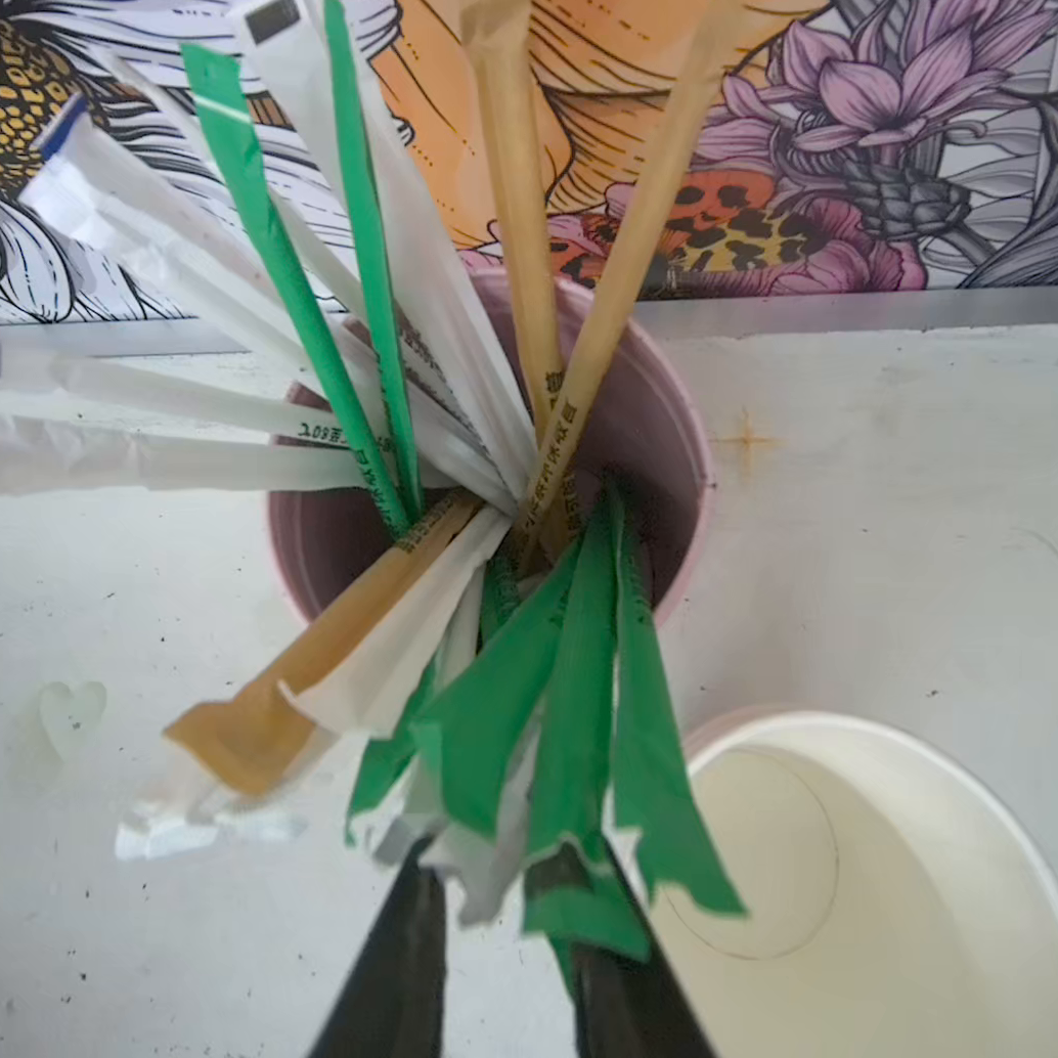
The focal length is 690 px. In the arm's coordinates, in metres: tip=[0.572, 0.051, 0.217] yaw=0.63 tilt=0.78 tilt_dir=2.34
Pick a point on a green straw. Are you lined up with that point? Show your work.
Green straw: pixel (353, 143)
Going straight down, the gripper lands at: (567, 765)
Offset right in the picture ≈ -0.027 m
Offset up in the picture ≈ 0.115 m
Picture right, in the arm's axes = (cos(yaw), sin(yaw)) = (cos(0.63), sin(0.63)) = (0.808, 0.589)
Picture up, in the arm's axes = (-sin(yaw), cos(yaw)) = (-0.589, 0.808)
Move = offset right × picture right + offset up × picture up = -0.027 × (0.808, 0.589) + 0.115 × (-0.589, 0.808) = (-0.090, 0.077) m
New position = tip + move = (0.572, 0.051) + (-0.090, 0.077) = (0.482, 0.128) m
Distance to move = √((-0.090)² + 0.077²) = 0.118 m
Lined up (within 0.02 m)? 0.118 ≥ 0.02, so no
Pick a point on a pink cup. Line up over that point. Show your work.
Pink cup: pixel (305, 535)
Going straight down, the gripper lands at: (567, 765)
Offset right in the picture ≈ -0.057 m
Offset up in the picture ≈ 0.059 m
Picture right, in the arm's axes = (cos(yaw), sin(yaw)) = (cos(0.63), sin(0.63)) = (0.808, 0.589)
Picture up, in the arm's axes = (-sin(yaw), cos(yaw)) = (-0.589, 0.808)
Move = offset right × picture right + offset up × picture up = -0.057 × (0.808, 0.589) + 0.059 × (-0.589, 0.808) = (-0.081, 0.014) m
New position = tip + move = (0.572, 0.051) + (-0.081, 0.014) = (0.491, 0.065) m
Distance to move = √((-0.081)² + 0.014²) = 0.082 m
Lined up already (within 0.02 m)? 0.082 ≥ 0.02, so no
